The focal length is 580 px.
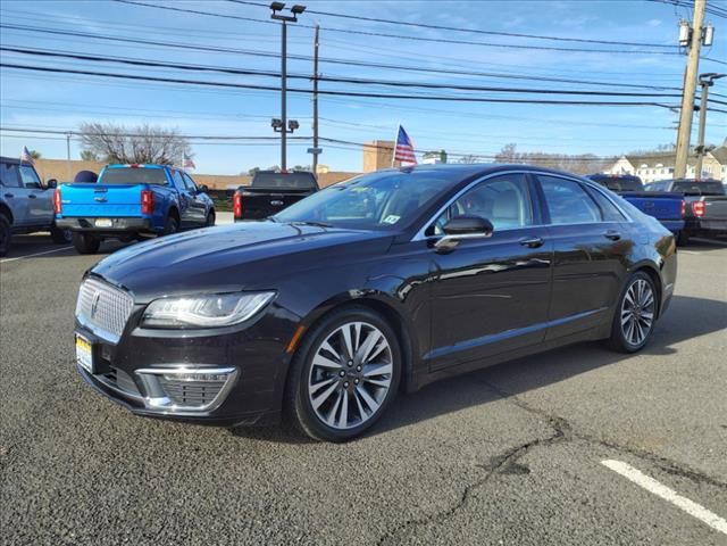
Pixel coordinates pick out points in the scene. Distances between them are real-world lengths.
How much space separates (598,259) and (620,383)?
3.24 ft

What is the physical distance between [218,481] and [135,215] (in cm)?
898

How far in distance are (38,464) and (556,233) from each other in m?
3.68

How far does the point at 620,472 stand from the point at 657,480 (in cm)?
17

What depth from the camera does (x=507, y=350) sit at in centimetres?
407

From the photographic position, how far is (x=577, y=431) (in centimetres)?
352

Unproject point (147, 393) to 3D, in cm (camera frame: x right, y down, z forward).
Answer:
(-110, 61, 293)

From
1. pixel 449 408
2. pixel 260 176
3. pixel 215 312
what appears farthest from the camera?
pixel 260 176

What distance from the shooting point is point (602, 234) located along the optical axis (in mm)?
4781

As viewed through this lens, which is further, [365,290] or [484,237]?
[484,237]

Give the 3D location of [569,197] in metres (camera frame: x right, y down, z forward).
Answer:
(1.69, -0.62, 4.73)

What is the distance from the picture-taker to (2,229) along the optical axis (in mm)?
11664

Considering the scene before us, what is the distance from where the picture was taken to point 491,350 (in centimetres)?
395

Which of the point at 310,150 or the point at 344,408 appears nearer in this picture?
the point at 344,408

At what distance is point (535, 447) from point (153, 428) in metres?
2.23

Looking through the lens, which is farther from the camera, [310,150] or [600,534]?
[310,150]

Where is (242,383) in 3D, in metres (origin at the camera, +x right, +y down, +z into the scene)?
(-0.61, 0.55, 2.89)

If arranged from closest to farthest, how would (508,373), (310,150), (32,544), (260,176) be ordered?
(32,544)
(508,373)
(260,176)
(310,150)

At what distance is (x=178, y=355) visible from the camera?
112 inches

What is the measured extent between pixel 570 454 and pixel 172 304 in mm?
2296

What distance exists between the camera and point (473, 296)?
3758 mm

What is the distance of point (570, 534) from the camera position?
2480 mm

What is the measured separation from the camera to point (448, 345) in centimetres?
367
